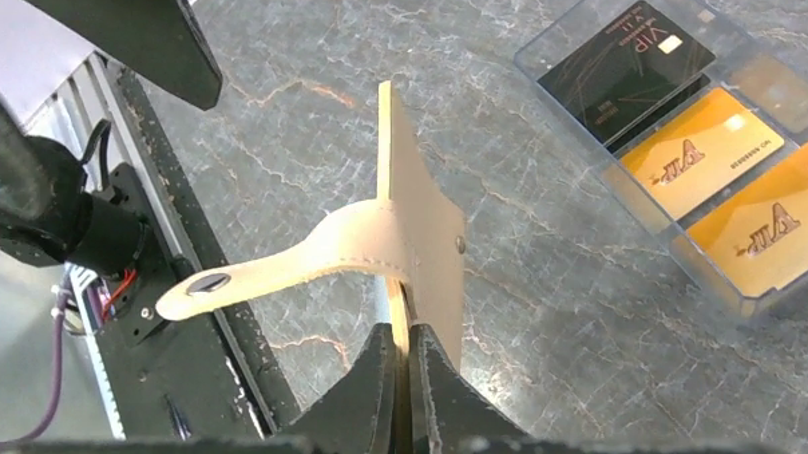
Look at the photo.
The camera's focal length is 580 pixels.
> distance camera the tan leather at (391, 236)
133 millimeters
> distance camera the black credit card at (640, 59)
346 millimeters
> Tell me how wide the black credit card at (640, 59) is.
81 millimeters
